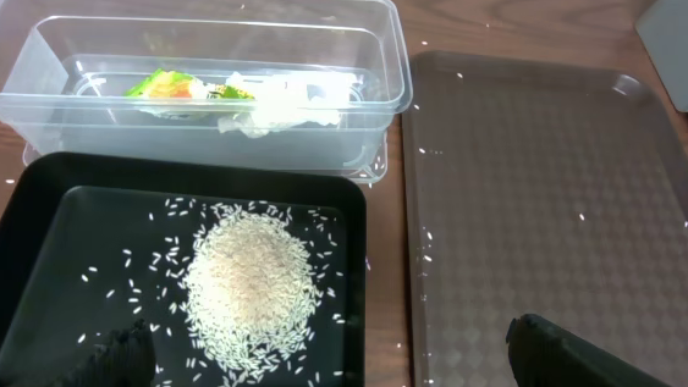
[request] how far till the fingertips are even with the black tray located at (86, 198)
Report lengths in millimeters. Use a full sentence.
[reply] To be level with the black tray located at (86, 198), the gripper must still advance 237 mm.
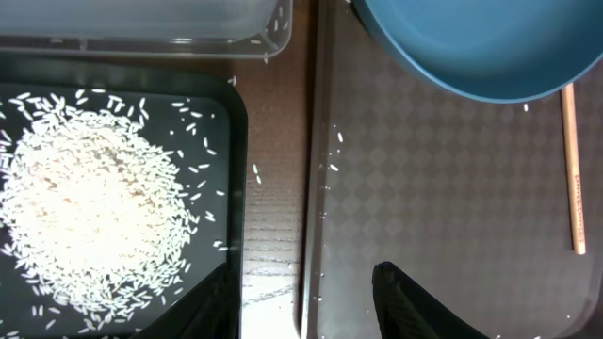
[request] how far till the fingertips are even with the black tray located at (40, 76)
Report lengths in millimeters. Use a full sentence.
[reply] To be level with the black tray located at (40, 76), the gripper must still advance 106 mm.
